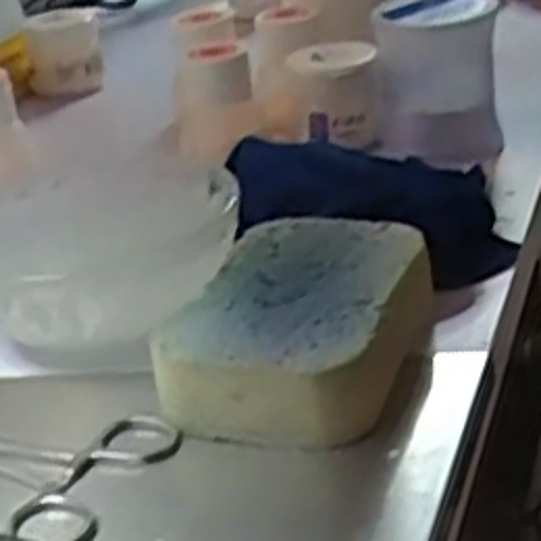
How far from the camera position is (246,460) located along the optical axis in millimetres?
396

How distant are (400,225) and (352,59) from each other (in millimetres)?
196

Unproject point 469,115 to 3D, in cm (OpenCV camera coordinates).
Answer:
(10.3, -8.0, 60.5)

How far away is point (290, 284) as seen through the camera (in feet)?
1.441

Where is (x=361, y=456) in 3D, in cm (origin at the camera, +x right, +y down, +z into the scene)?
(3.0, 6.2, 38.8)

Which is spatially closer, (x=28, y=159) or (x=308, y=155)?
(x=308, y=155)

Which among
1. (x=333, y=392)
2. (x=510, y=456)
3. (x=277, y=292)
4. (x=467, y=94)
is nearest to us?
(x=333, y=392)

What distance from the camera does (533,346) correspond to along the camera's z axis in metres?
0.534

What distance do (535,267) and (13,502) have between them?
417 millimetres

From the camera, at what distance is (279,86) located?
0.634m

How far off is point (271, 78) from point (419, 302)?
0.733 ft

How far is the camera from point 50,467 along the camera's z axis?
39.7 cm

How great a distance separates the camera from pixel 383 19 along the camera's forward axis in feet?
1.946

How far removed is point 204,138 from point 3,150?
0.115m

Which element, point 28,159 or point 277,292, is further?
point 28,159

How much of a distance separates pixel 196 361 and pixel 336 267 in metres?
0.084

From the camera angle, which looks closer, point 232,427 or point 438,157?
point 232,427

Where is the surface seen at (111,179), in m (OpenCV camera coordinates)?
(-0.086, -0.049, 0.631)

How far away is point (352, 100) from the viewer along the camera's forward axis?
2.065 ft

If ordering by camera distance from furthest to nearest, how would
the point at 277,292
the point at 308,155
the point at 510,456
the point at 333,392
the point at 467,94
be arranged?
the point at 510,456
the point at 467,94
the point at 308,155
the point at 277,292
the point at 333,392

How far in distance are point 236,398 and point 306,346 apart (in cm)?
2.9

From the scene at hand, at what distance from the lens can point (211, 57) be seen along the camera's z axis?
24.06 inches

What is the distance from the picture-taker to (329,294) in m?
0.428
